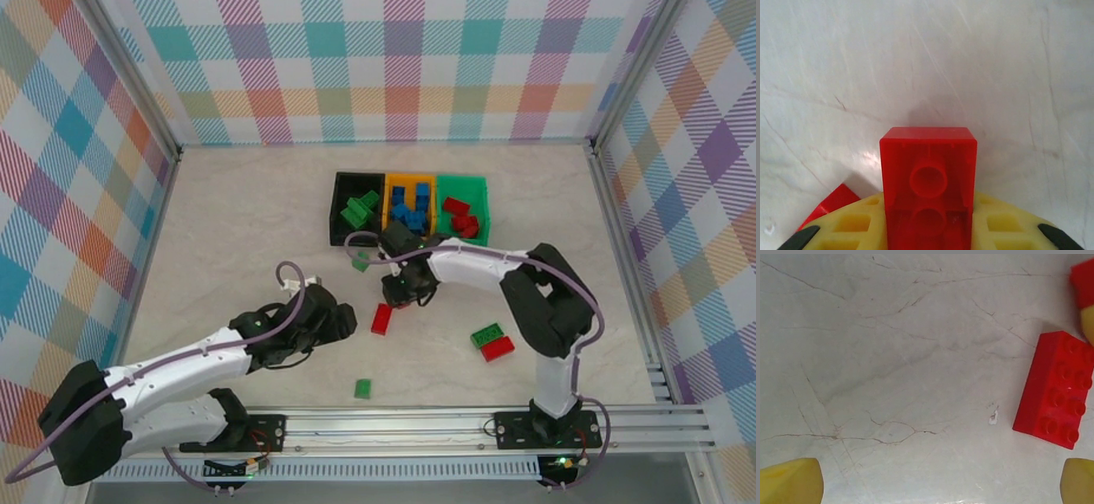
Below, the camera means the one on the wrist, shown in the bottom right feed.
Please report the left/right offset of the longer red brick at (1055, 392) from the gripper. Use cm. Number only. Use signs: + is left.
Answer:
-6.5
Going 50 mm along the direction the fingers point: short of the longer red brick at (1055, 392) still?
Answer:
Yes
